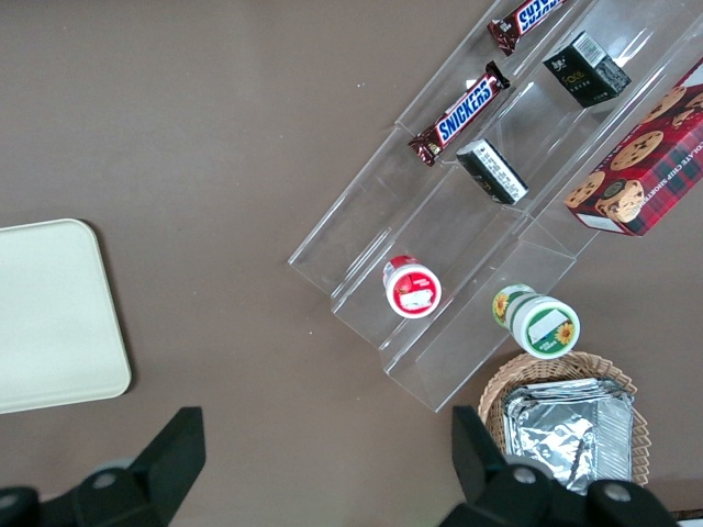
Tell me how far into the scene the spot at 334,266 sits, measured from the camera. Approx. 613 millimetres.
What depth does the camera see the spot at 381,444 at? Approx. 663 millimetres.
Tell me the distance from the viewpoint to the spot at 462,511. Approx. 86 millimetres.
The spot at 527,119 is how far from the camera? Approx. 576 millimetres.
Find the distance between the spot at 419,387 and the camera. Approx. 592 millimetres.
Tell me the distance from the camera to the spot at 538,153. Approx. 584 millimetres.
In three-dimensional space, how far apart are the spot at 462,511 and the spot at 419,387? Approx. 525 millimetres.
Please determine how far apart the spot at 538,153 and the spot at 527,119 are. Approx. 47 millimetres.
